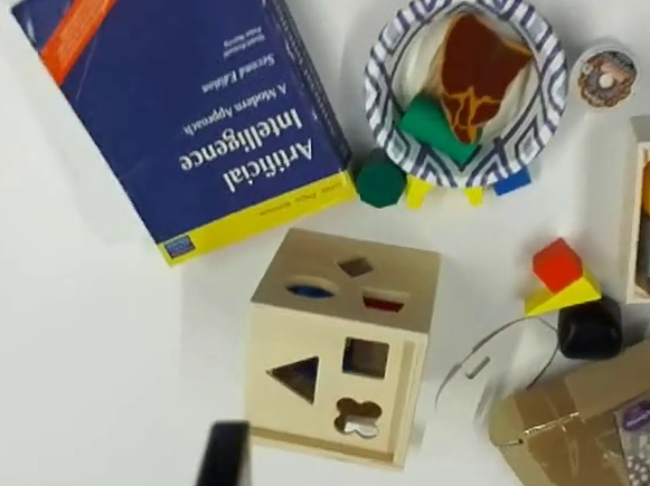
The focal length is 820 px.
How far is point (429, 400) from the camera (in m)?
0.813
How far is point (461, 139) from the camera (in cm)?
62.4
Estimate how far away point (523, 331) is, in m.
0.752
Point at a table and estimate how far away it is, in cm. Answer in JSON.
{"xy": [94, 403], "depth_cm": 89.9}
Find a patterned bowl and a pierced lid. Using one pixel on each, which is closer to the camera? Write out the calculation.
Patterned bowl: pixel (550, 77), depth ≈ 59.8 cm
Pierced lid: pixel (328, 380), depth ≈ 66.8 cm
Comparison: 59.8 < 66.8
Answer: patterned bowl
